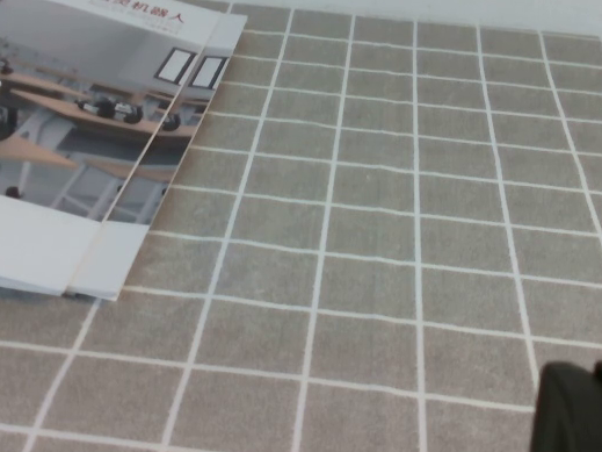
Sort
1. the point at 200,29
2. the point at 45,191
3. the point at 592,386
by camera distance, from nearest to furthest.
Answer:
the point at 592,386
the point at 45,191
the point at 200,29

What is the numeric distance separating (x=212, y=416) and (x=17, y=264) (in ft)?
0.375

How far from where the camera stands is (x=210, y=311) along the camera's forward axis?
1.067 feet

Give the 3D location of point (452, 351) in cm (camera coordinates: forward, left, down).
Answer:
(31.9, -6.9, 5.7)

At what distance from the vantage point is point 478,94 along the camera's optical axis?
49.5 centimetres

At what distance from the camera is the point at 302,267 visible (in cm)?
35.2

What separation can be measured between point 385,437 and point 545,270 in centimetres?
13.8

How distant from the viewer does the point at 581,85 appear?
20.28 inches

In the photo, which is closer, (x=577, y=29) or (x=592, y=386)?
(x=592, y=386)

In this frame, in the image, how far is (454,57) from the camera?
534 mm

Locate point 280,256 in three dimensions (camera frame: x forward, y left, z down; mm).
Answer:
(357, 11, 15)

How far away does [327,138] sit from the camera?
440 millimetres

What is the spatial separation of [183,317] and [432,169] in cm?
18.4

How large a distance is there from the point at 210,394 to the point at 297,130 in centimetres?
20.3

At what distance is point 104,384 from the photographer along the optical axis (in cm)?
29.2

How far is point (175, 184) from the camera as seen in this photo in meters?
0.392

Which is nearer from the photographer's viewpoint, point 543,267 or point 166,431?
point 166,431

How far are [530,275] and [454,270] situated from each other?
0.130 ft

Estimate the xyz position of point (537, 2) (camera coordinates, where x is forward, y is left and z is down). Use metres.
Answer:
(0.558, -0.187, -0.176)

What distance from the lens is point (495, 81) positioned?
20.07 inches

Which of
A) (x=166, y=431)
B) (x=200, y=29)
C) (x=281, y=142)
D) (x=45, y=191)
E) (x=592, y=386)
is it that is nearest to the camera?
(x=592, y=386)

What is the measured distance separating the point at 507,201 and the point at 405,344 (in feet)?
0.431

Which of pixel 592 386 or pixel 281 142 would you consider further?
pixel 281 142
